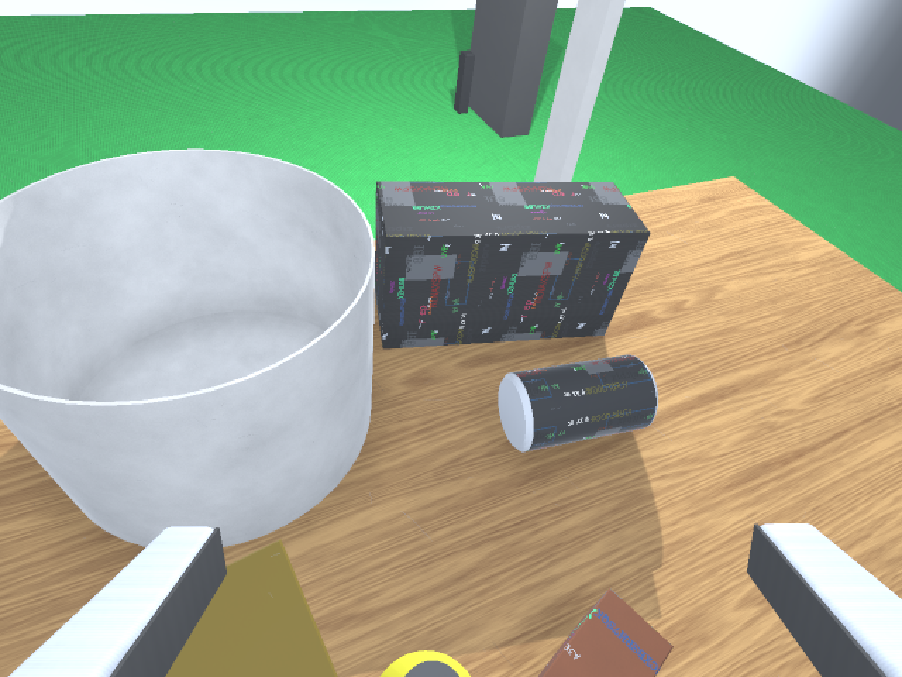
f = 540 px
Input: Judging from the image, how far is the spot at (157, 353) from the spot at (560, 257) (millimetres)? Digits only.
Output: 375
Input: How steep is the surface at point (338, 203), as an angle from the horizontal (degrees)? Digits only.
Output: 90
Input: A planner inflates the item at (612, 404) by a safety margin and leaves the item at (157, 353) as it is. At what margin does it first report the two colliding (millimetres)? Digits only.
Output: 109
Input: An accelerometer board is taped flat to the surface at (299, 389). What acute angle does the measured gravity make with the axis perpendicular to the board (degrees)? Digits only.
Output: 90
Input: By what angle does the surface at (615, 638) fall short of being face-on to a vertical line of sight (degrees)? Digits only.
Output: 0
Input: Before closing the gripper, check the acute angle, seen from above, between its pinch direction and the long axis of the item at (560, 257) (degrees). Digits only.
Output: 11
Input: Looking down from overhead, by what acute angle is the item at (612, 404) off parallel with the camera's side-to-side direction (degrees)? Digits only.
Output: 16
